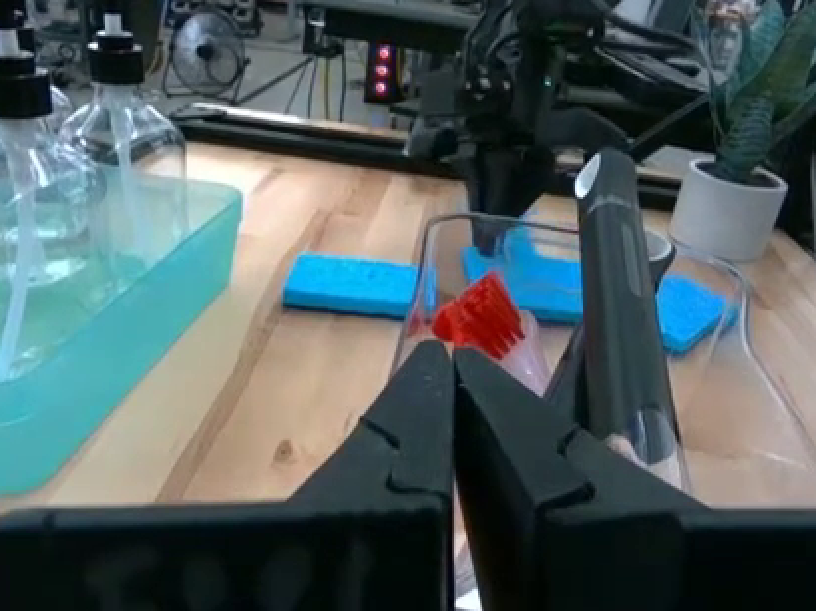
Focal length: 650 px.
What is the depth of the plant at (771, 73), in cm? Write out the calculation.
Physical span ≈ 9.8 cm
Opposite edges: (743, 40), (810, 119)
Span in the image = √((810 − 743)² + (119 − 40)²) = 104 px
Distance = focal length × physical span ÷ span in the image = 650 × 9.8 ÷ 104 = 61.3 cm
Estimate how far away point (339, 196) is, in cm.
59.4
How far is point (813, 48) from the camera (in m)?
0.550
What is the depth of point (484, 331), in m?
0.346
